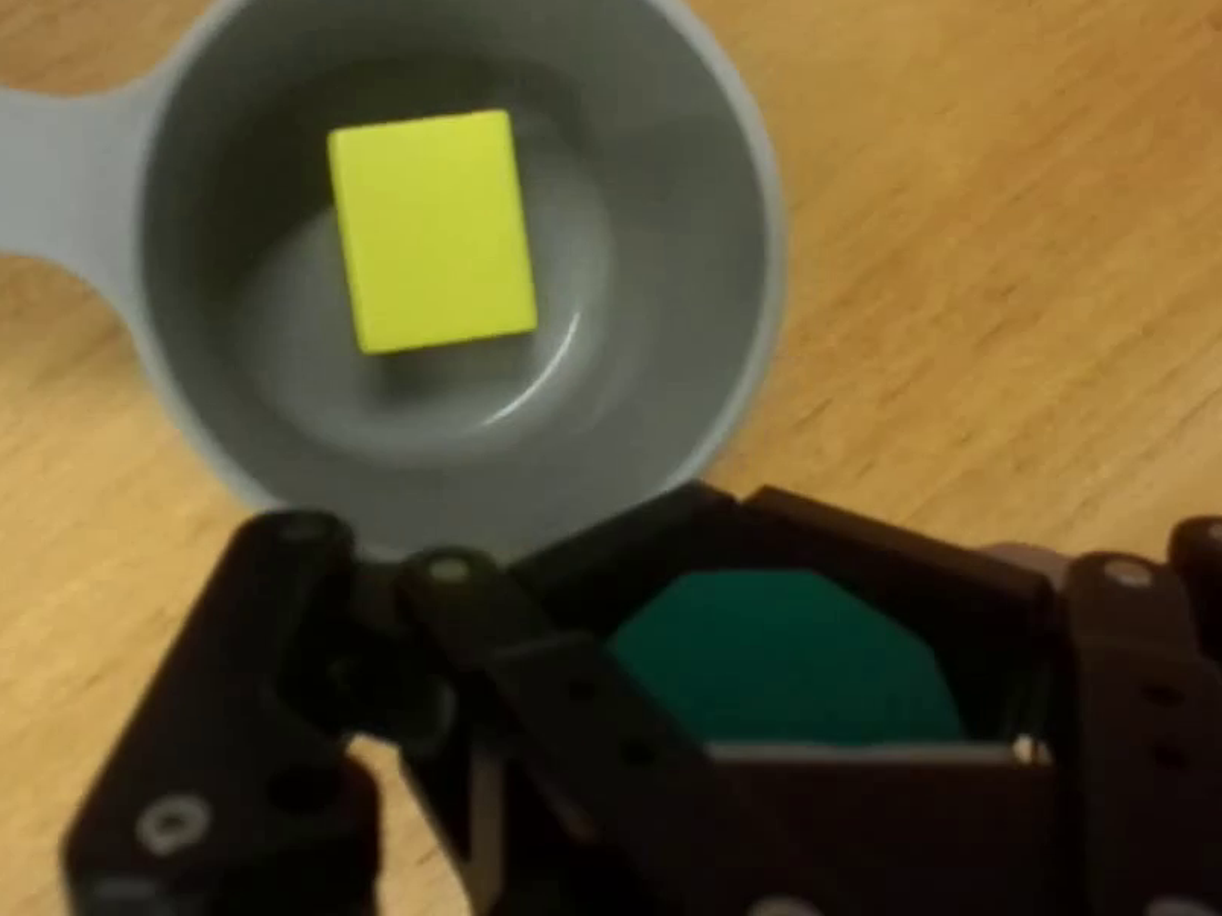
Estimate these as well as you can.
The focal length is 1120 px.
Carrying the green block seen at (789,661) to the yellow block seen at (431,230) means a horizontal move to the left in the frame.
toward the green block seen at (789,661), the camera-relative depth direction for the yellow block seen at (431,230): closer
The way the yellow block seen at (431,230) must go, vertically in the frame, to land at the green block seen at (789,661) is down.
